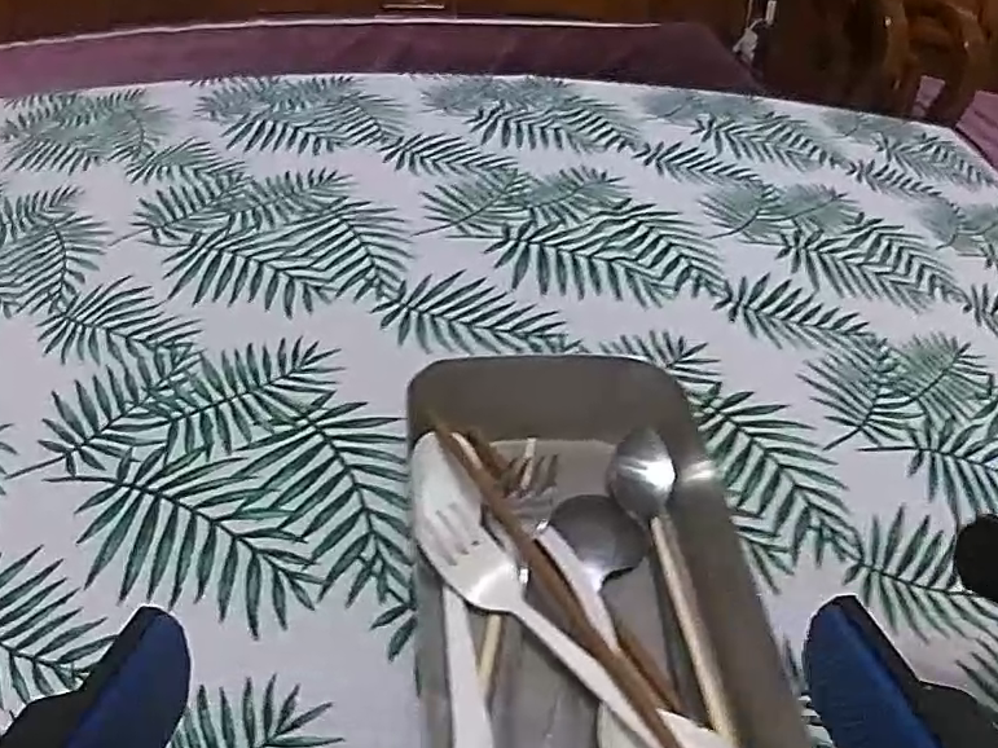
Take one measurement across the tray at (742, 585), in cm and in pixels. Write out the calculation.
Actual size ≈ 13.5 cm
Opposite edges: (414, 629), (757, 587)
Size in the image = √((757 - 414)² + (629 - 587)²) = 346 px
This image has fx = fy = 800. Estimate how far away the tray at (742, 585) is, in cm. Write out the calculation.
Distance = focal length × actual size / size in the image = 800 × 13.5 / 346 = 31.2 cm
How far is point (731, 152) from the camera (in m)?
0.68
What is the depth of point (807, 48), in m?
1.04
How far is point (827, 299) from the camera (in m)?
0.51
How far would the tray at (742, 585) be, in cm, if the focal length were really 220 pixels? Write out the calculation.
Distance = focal length × actual size / size in the image = 220 × 13.5 / 346 = 8.6 cm
